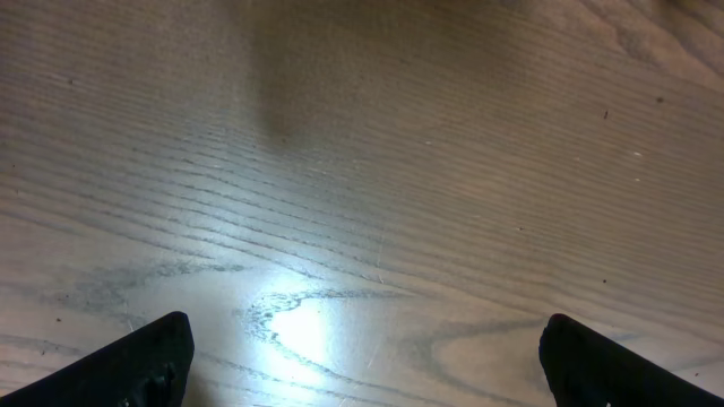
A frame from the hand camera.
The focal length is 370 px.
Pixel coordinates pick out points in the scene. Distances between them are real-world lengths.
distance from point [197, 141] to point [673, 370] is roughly 40.6 cm
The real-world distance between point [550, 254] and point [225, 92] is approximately 23.2 cm.
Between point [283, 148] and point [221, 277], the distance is 8.6 cm.
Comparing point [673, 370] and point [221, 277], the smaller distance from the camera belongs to point [221, 277].
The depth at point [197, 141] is 19.7 cm.
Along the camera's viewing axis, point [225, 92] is 19.2 cm out.
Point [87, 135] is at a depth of 18.6 cm.
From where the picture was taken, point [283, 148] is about 20.6 cm away.
